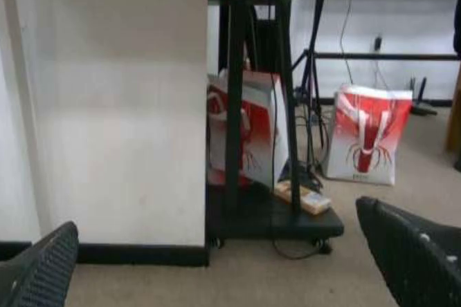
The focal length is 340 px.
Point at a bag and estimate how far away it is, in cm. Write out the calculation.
Position in the image: (370, 117)
Edges: (330, 129), (399, 138)
Apparent size = sqrt((399 - 330)^2 + (138 - 129)^2) = 70 px
Physical size ≈ 27.6 cm
Depth = focal length * physical size / apparent size = 340 * 27.6 / 70 = 134.1 cm
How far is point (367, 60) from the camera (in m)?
2.66
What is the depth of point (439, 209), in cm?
128.5
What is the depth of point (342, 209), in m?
1.26
